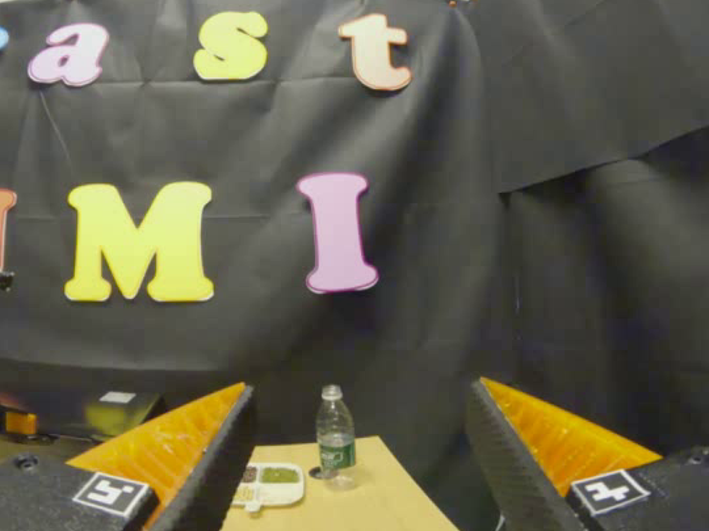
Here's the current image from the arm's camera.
> Find the distance between the small white dish @ x=269, y=484 and point x=179, y=36. Measure in cm. Reply in plain English.
I'd say 119.0 cm.
> Need to know the nearer one: point x=121, y=357 or the small white dish @ x=269, y=484. Reply in plain English.
The small white dish @ x=269, y=484 is nearer the lens.
> Report the depth value at point x=231, y=182. Measure in cm. Reply in plain English.
Roughly 96.6 cm from the viewpoint.
> Please report the distance between the lens and point x=414, y=147. Measure in cm. Reply in plain English.
Roughly 104.9 cm from the viewpoint.
